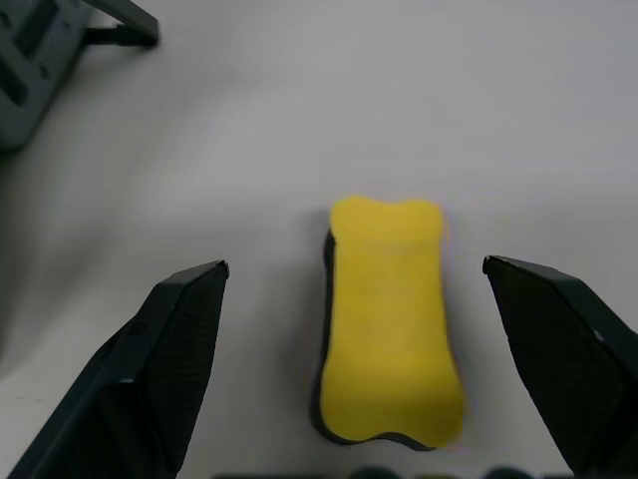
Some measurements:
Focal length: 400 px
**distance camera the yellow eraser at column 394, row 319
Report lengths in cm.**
Approximately 11.3cm.

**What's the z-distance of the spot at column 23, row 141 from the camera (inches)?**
I'd say 6.5in.

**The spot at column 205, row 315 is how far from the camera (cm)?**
8.7cm or so.

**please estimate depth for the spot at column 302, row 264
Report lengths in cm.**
13.6cm.

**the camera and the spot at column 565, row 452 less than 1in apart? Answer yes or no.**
No

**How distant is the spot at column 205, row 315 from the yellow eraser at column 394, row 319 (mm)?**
About 54mm apart.

